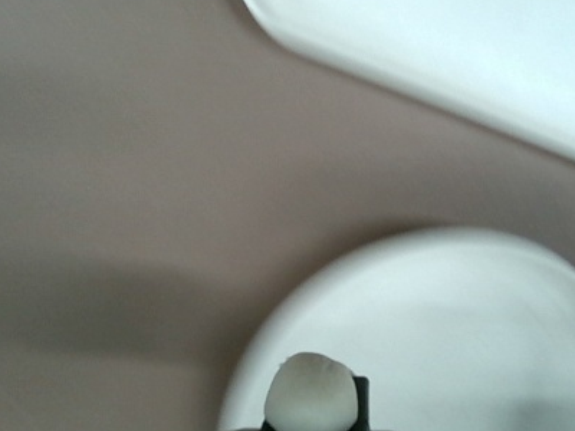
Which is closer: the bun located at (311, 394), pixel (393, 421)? The bun located at (311, 394)
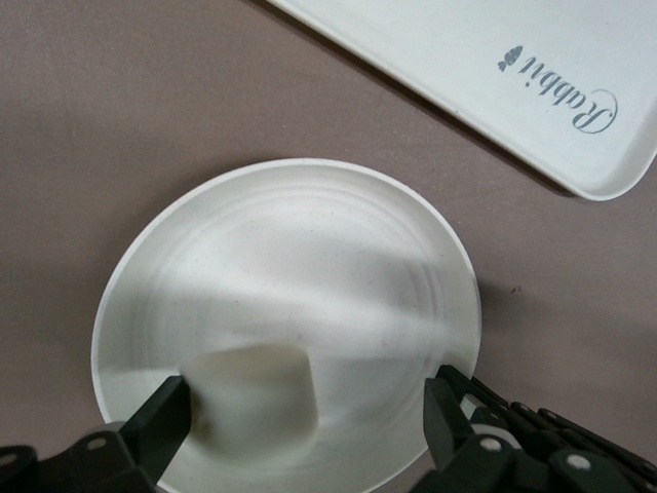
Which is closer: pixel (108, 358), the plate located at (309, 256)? Pixel (108, 358)
